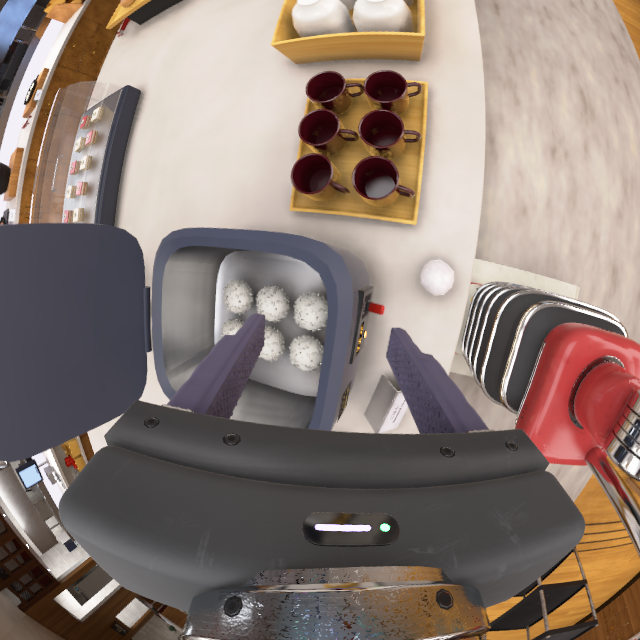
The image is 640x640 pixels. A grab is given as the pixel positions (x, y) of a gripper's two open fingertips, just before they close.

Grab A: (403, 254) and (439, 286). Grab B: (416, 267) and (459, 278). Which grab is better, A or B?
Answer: B

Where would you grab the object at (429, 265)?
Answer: [[426, 296], [446, 256]]

